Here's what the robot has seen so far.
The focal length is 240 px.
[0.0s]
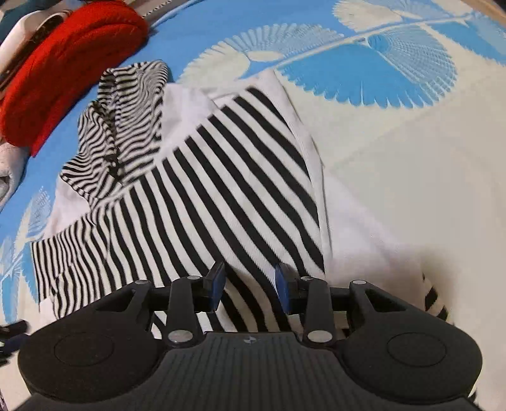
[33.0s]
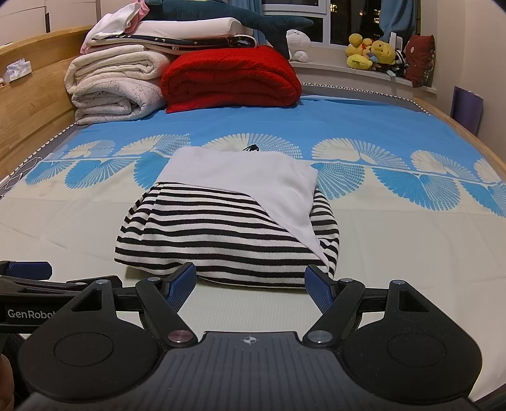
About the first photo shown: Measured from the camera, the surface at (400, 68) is 20.3 centimetres away.
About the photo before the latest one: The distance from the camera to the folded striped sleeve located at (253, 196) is 17.9 centimetres.
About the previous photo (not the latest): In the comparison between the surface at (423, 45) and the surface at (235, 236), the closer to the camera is the surface at (235, 236).
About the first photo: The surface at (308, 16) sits 29.7 centimetres from the camera.
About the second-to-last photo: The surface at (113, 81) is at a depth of 34.0 centimetres.
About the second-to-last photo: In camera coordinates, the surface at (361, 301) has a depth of 7.5 centimetres.
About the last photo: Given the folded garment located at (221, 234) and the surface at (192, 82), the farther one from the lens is the surface at (192, 82).
